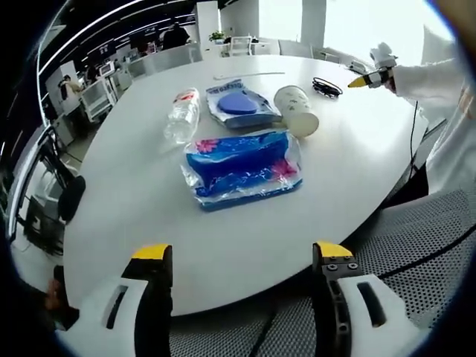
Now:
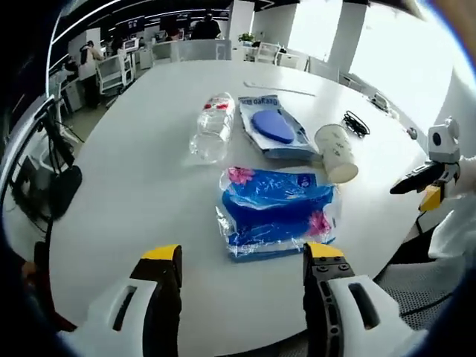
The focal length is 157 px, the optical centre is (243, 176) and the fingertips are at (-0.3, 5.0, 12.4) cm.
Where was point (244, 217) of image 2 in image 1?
[207, 172]
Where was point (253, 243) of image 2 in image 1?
[220, 193]
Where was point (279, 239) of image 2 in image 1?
[243, 186]
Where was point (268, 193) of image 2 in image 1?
[228, 150]
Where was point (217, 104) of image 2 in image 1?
[182, 97]
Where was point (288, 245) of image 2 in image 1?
[253, 191]
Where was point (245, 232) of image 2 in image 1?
[212, 185]
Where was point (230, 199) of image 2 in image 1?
[192, 158]
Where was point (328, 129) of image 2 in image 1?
[282, 91]
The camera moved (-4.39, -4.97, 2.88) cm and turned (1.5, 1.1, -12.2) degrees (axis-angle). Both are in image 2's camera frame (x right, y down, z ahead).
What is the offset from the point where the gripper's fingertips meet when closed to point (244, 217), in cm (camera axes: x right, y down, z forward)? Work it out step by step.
Same point in image 1: (207, 172)
Lens distortion: small
With the camera's turn undone = (207, 172) rotated by (-1.5, -1.1, 12.2) degrees = (205, 168)
Disparity in y = 168 − 217 = -49 px
Pixels from centre = 168 − 176 = -8 px
Depth = (focal length × move down − pixels from centre × move ahead) ÷ disparity = (157 × (-4.97) − (-8) × 2.88) ÷ (-49) = (-780.29 − (-23.04)) ÷ (-49) = -757.25 ÷ (-49) = 15.5 cm
Right of the camera = (x − centre x) × depth ÷ focal length = (244 − 243) × 15.5 ÷ 157 = 0.1 cm
Down from the camera = (y − centre y) × depth ÷ focal length = (217 − 176) × 15.5 ÷ 157 = 4.0 cm
Offset = (right, down, depth) − fingertips = (0.1, 4.0, 15.5) − (-0.3, 5.0, 12.4) = (0.4, -1.0, 3.1) cm
Between the fingers? no
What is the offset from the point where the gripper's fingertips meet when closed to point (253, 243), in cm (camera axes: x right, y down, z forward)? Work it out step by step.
Same point in image 1: (220, 193)
Lens distortion: too large to triangulate
Depth ≈ 14.5 cm
Right of the camera ≈ 1.1 cm
Down from the camera ≈ 6.6 cm
Offset = (right, down, depth) − fingertips = (1.1, 6.6, 14.5) − (-0.3, 5.0, 12.4) = (1.4, 1.6, 2.1) cm
Between the fingers? no
